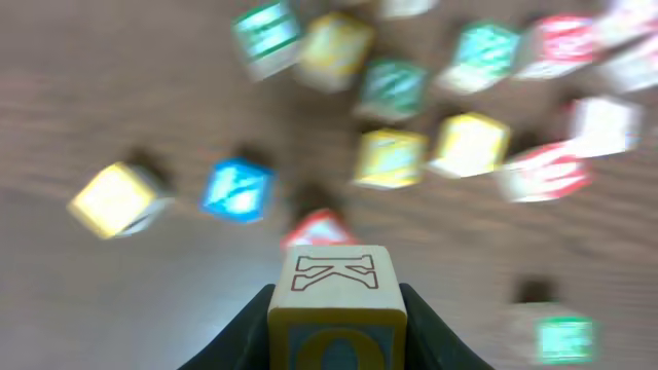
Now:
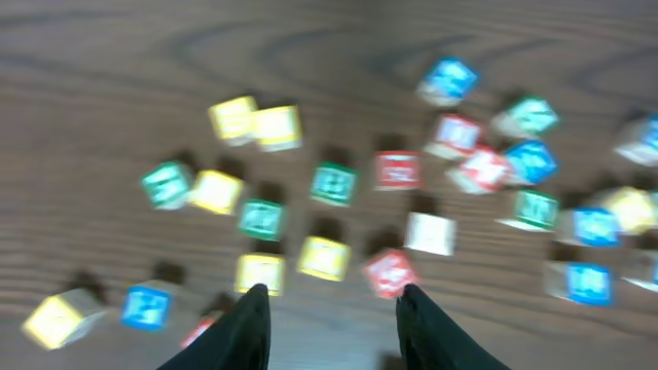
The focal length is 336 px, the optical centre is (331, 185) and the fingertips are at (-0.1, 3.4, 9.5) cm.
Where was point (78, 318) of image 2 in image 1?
[148, 195]
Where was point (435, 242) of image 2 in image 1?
[611, 134]
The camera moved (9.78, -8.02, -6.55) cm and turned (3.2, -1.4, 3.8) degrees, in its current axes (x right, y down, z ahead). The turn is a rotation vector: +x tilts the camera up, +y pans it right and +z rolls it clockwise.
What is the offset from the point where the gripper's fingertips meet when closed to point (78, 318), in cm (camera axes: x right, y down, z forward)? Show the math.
Match in image 1: (148, 195)
Lens distortion: small
With the camera's turn undone = (148, 195) rotated by (-3.2, 1.4, -3.8) degrees = (159, 225)
Shift in y = 225 - 318 = -93 px
Pixels from centre = 225 - 185 = 40 px
Depth = (focal length * move down - pixels from centre * move ahead) / shift = (336 * (-8.02) - 40 * (-6.55)) / (-93) = (-2694.72 - (-262)) / (-93) = -2432.72 / (-93) = 26.2 cm
Right of the camera ≈ -20.1 cm
Down from the camera ≈ 10.5 cm
Offset = (right, down, depth) - fingertips = (-20.1, 10.5, 26.2) - (-0.1, 3.4, 9.5) = (-20.0, 7.1, 16.7) cm
Would closing now pinch that exact spot? no
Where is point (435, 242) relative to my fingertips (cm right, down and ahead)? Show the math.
Match in image 1: (611, 134)
Lens distortion: small
With the camera's turn undone = (611, 134) rotated by (-3.2, 1.4, -3.8) degrees = (619, 133)
Shift in x = 619 - 435 = 184 px
Pixels from centre = 619 - 331 = 288 px
Depth = (focal length * move right - pixels from centre * move ahead) / shift = (336 * 9.78 - 288 * (-6.55)) / 184 = (3286.08 - (-1886.4)) / 184 = 5172.48 / 184 = 28.1 cm
Right of the camera = (x - centre x) * depth / focal length = (435 - 331) * 28.1 / 336 = 8.7 cm
Down from the camera = (y - centre y) * depth / focal length = (242 - 185) * 28.1 / 336 = 4.8 cm
Offset = (right, down, depth) - fingertips = (8.7, 4.8, 28.1) - (-0.1, 3.4, 9.5) = (8.8, 1.4, 18.6) cm
Would closing now pinch that exact spot? no
